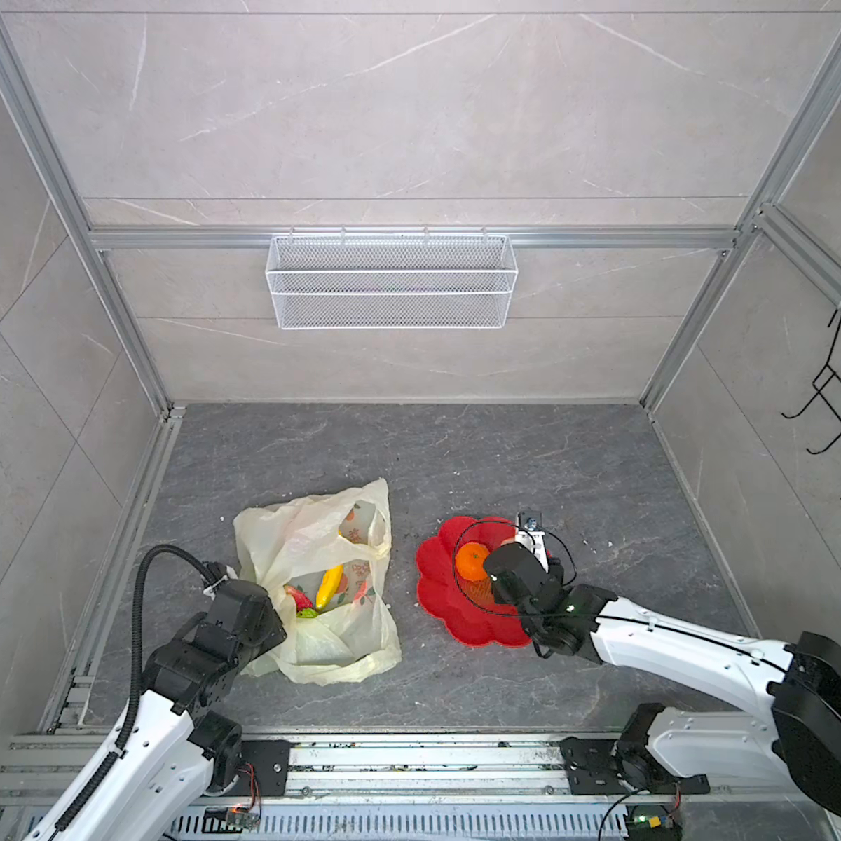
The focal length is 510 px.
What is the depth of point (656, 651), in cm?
52.8
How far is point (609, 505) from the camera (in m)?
1.052
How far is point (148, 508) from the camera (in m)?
1.062
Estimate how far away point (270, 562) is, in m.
0.818
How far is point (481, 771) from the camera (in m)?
0.764
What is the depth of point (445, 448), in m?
1.147
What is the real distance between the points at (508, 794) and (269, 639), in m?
0.414
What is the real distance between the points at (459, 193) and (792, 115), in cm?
52.2
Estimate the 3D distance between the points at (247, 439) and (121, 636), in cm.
46.3
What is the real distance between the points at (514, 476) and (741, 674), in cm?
65.0
